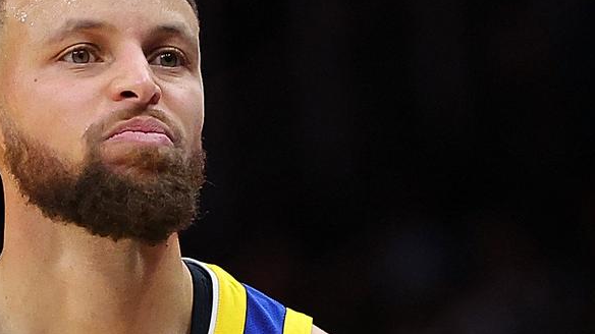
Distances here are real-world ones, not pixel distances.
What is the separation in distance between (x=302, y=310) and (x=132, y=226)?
1093 centimetres

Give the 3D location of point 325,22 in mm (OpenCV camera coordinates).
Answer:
(134, -689, 17027)

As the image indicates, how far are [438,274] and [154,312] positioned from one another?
10793 mm

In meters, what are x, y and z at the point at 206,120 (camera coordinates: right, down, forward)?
(-0.44, -0.22, 17.05)

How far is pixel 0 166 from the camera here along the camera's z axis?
5.74 meters

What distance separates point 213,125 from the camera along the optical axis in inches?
669

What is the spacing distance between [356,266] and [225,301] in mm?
10903

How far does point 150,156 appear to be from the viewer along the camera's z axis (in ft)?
17.7

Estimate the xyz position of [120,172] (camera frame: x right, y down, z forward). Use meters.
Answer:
(-0.27, 0.01, 5.37)

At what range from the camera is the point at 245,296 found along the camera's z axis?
5.95m

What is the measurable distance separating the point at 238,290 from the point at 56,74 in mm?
652

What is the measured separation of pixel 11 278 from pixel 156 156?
434 mm

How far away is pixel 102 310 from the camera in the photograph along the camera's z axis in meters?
5.61

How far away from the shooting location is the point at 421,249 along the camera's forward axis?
54.4 feet

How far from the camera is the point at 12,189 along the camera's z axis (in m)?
5.69

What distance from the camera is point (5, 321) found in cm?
566

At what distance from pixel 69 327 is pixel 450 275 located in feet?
35.6

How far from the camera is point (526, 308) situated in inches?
610
